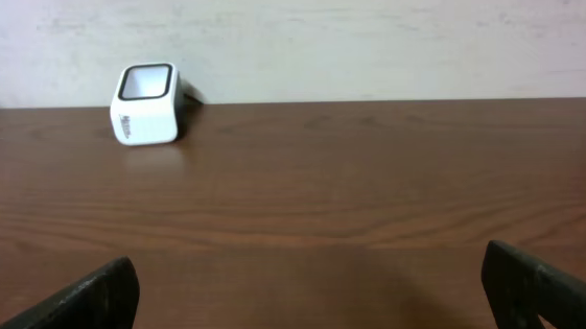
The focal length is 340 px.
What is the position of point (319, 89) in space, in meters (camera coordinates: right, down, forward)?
(0.047, -0.134, 0.600)

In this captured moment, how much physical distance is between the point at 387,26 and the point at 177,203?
418 millimetres

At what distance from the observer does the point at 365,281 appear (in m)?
0.284

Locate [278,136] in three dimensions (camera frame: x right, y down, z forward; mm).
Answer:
(-22, -42, 507)

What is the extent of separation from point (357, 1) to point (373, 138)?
220 millimetres

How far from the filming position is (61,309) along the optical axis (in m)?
0.068

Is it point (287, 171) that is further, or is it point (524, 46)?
point (524, 46)

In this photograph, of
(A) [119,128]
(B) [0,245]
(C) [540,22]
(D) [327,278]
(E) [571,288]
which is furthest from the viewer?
(C) [540,22]

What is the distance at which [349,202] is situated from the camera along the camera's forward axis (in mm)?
372

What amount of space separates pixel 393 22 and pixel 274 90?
228mm

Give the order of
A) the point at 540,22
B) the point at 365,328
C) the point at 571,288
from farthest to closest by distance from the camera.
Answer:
the point at 540,22 → the point at 365,328 → the point at 571,288

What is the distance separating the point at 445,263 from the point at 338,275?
95mm

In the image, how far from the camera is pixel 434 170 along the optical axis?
41.4cm

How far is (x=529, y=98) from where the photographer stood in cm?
59.1

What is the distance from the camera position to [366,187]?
393mm

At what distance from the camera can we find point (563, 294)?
0.065m

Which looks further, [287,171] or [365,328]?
[287,171]

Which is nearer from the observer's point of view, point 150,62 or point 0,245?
point 0,245

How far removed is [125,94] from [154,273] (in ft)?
0.976

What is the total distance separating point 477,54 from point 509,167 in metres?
0.241

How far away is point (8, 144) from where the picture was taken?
1.692 feet

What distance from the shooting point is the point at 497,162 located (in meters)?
0.424

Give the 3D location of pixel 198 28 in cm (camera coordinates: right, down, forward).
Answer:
(-15.4, -22.2, 55.1)
